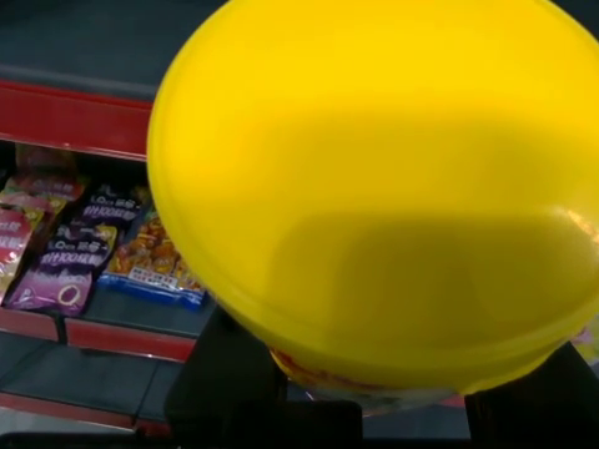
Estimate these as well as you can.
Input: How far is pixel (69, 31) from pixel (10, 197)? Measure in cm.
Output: 52.1 centimetres
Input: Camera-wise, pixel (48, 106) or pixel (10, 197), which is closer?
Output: pixel (48, 106)
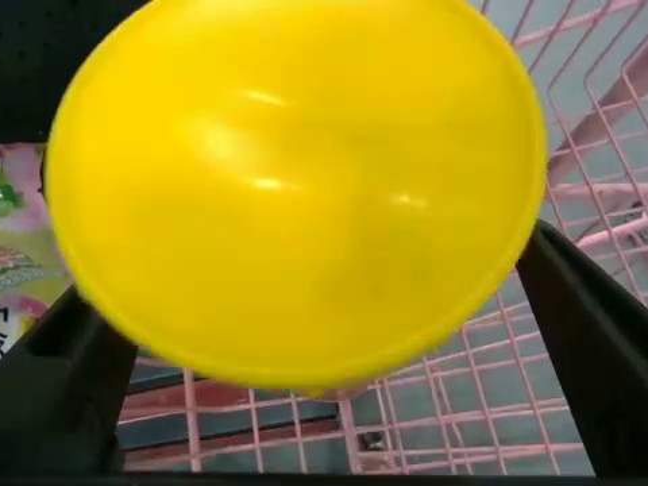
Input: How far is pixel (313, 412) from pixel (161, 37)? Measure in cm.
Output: 70.5 centimetres
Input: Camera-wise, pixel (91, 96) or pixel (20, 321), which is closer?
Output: pixel (91, 96)
